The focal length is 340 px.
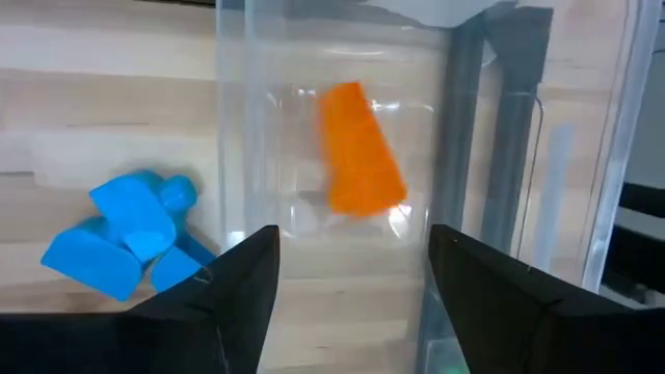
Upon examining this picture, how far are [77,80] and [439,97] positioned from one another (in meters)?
0.28

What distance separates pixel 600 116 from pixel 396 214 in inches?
8.82

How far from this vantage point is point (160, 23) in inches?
9.74

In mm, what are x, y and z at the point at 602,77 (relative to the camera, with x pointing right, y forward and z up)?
(258, 319, 102)

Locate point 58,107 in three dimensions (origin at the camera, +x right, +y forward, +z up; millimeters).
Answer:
(-201, 248, 57)

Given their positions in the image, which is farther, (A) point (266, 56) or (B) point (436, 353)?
(B) point (436, 353)

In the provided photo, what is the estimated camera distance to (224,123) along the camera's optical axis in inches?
10.63

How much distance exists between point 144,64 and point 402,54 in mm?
202

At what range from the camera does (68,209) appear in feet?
0.86

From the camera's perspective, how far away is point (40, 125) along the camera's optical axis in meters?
0.25

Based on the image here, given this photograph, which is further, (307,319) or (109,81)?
(307,319)

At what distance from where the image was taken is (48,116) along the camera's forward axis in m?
0.25

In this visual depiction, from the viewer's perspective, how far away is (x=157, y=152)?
0.27 m

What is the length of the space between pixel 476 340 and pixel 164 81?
26.5cm

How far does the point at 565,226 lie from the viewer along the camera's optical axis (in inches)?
13.65

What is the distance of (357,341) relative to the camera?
0.33 m

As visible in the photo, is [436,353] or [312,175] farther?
[436,353]

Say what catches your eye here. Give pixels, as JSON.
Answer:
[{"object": "clear bin", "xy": [261, 125]}]
